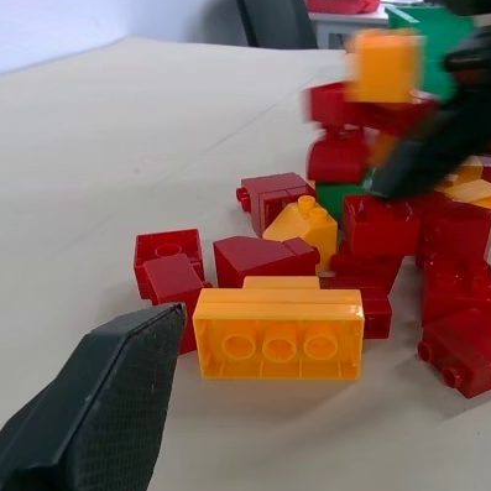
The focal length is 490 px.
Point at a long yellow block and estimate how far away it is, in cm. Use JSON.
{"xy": [278, 333], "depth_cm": 15.7}
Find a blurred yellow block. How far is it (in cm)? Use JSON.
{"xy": [385, 62], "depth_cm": 19.4}
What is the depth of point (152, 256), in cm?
21.6
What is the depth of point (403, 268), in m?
0.233
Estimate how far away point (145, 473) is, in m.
0.079
